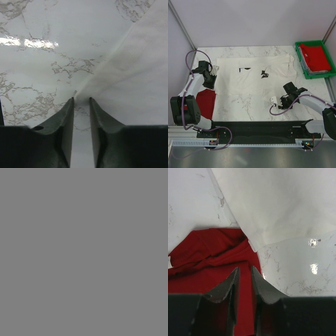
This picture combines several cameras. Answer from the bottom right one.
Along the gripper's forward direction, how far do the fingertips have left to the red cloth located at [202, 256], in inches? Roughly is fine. 2
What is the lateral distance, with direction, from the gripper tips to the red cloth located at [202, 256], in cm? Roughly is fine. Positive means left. 7
